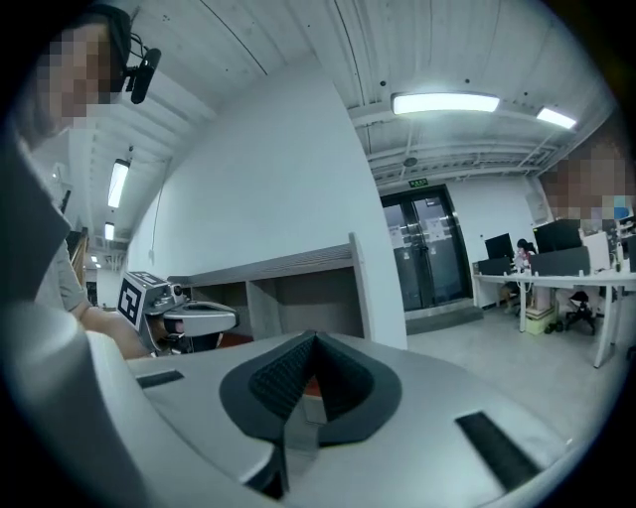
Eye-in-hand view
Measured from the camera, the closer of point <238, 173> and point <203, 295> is point <203, 295>.
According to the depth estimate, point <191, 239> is seventy-one centimetres from the camera.
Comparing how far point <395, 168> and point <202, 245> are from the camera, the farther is point <395, 168>.
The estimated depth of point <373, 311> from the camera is thirty-four centimetres.
